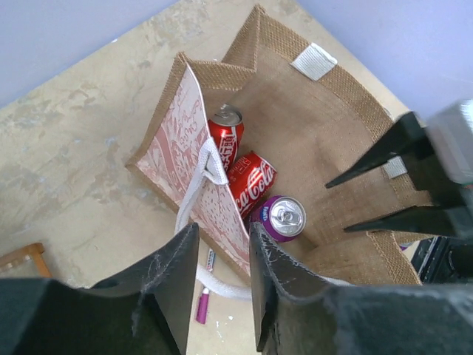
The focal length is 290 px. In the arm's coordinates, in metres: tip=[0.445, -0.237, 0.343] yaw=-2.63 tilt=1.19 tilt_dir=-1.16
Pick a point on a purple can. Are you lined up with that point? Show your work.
Purple can: at (281, 214)
Going straight down, the gripper lands at: (177, 265)
Offset right in the picture ~ 0.125 m
Offset up in the picture ~ 0.062 m
Picture right, in the arm's axes = (cos(yaw), sin(yaw)) = (cos(-2.63), sin(-2.63)) = (-0.872, -0.490)
Picture up, in the arm's axes = (-sin(yaw), cos(yaw)) = (0.490, -0.872)
Move = offset right * picture right + offset up * picture up = 0.125 * (-0.872, -0.490) + 0.062 * (0.490, -0.872) = (-0.079, -0.115) m
New position = tip + move = (0.445, -0.237) + (-0.079, -0.115) = (0.366, -0.352) m
Length of the move = sqrt((-0.079)**2 + (-0.115)**2) = 0.140 m
Lined up (within 0.02 m)? 0.140 >= 0.02, so no
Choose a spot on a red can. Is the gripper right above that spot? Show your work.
Red can: at (252, 175)
Going straight down, the gripper lands at: (177, 265)
Offset right in the picture ~ 0.092 m
Offset up in the picture ~ 0.124 m
Picture right, in the arm's axes = (cos(yaw), sin(yaw)) = (cos(-2.63), sin(-2.63)) = (-0.872, -0.490)
Picture up, in the arm's axes = (-sin(yaw), cos(yaw)) = (0.490, -0.872)
Move = offset right * picture right + offset up * picture up = 0.092 * (-0.872, -0.490) + 0.124 * (0.490, -0.872) = (-0.019, -0.153) m
New position = tip + move = (0.445, -0.237) + (-0.019, -0.153) = (0.426, -0.390) m
Length of the move = sqrt((-0.019)**2 + (-0.153)**2) = 0.154 m
Lined up (within 0.02 m)? 0.154 >= 0.02, so no
